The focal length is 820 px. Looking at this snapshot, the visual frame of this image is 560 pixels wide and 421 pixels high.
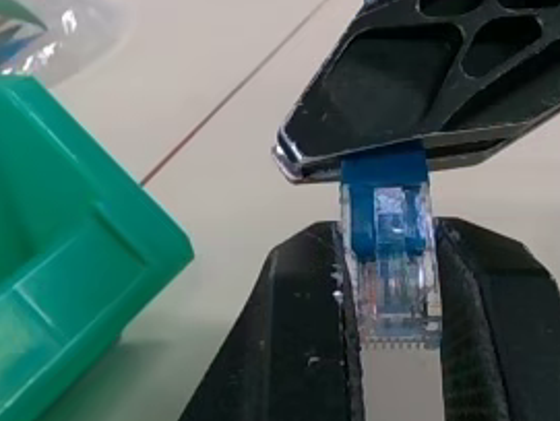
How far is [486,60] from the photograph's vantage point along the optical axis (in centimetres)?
9.6

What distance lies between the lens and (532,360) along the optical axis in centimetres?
6.7

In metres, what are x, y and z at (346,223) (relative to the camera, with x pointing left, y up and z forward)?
(-0.008, -0.002, 0.095)

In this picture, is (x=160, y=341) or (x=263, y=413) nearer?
(x=263, y=413)

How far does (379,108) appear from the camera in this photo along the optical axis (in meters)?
0.096

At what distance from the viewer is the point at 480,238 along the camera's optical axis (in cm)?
8.9

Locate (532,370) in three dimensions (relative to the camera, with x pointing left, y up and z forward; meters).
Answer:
(-0.021, -0.013, 0.066)

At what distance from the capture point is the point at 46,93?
207 mm

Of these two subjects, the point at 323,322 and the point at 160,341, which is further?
the point at 160,341

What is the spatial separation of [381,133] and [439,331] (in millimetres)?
25

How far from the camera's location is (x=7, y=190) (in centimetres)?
21.8

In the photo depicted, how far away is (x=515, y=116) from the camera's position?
98 millimetres

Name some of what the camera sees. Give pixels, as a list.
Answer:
- clear plug (391, 283)

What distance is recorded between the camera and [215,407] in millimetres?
68

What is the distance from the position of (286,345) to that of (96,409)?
0.150m

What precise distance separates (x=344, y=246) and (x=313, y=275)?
0.036 feet

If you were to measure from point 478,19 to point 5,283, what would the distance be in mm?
136
